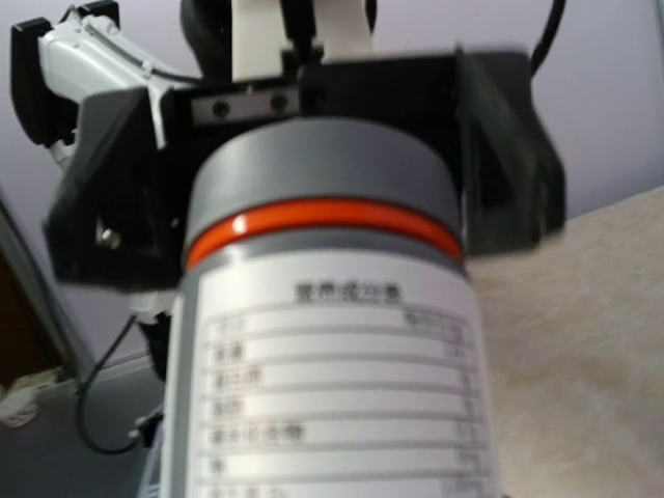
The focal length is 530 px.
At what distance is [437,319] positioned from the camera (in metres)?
0.07

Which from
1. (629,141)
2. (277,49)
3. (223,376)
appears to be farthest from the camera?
(629,141)

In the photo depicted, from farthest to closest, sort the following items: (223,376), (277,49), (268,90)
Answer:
(277,49), (268,90), (223,376)

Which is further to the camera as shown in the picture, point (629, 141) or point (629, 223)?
point (629, 141)

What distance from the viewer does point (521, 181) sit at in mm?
102

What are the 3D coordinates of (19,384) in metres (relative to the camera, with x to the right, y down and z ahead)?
(-0.514, 0.225, 0.795)

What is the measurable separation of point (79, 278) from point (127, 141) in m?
0.05

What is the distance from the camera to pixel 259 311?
0.220ft

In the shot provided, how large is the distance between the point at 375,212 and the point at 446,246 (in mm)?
14

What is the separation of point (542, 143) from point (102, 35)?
0.37 meters

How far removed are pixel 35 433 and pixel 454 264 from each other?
77.4 centimetres

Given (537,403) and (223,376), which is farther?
(537,403)

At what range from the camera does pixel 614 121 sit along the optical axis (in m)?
0.75

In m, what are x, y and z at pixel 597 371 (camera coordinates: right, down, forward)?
(0.248, 0.113, 0.448)

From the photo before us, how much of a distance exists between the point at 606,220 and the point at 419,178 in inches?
28.53

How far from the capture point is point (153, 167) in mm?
157

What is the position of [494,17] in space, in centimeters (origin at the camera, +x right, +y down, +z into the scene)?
(23.2, -32.2, 67.9)

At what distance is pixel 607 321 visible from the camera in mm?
507

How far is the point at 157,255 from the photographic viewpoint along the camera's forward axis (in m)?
0.15

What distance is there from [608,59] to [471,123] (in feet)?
2.40

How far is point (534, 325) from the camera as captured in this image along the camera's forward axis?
21.48 inches

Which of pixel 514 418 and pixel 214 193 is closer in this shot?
pixel 214 193

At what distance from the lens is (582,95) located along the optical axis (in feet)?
2.40
